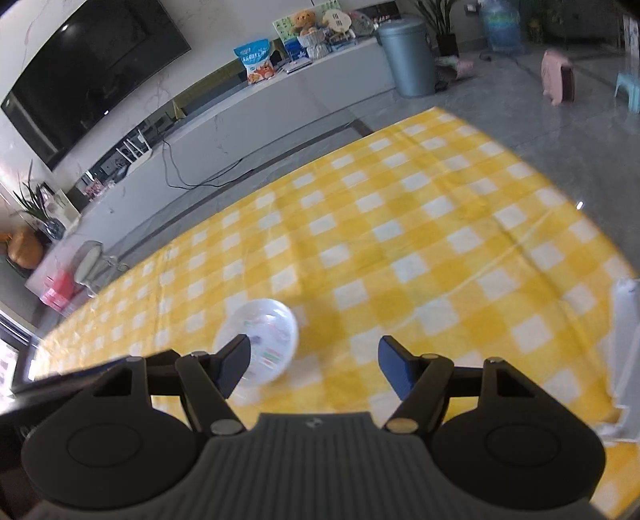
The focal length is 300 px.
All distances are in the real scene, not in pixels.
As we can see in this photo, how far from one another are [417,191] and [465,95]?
3.919 ft

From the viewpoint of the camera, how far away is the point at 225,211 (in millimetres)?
455

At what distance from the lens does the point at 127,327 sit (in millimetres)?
392

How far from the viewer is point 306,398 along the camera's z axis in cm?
23.3

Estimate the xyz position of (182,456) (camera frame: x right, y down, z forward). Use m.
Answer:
(-0.025, 0.035, 0.045)

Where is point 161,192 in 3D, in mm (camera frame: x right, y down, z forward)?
(-844, -430, 1455)

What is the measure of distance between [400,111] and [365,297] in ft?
3.976

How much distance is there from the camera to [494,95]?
1.014m

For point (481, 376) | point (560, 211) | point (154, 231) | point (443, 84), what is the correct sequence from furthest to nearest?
point (154, 231) → point (443, 84) → point (560, 211) → point (481, 376)

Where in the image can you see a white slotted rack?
(624, 359)

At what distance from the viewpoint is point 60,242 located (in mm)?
1449

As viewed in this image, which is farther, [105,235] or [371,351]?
[105,235]

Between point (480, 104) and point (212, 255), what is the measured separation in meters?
1.259

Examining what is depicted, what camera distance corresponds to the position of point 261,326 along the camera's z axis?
290 mm

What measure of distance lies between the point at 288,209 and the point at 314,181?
0.056m

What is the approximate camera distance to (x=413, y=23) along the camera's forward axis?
937mm

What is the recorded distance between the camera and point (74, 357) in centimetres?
42.0

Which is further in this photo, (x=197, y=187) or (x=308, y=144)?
(x=197, y=187)
